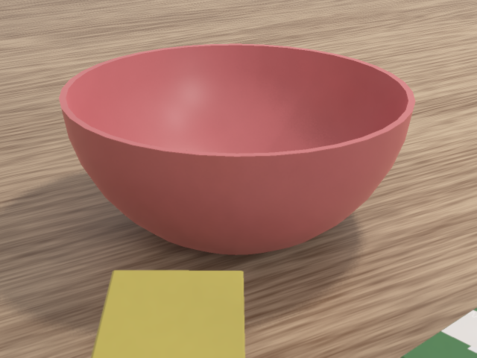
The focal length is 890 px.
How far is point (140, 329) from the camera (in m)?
0.27
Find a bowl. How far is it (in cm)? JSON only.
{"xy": [236, 120], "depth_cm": 47.8}
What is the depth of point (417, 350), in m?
0.29
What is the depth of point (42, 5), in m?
0.85
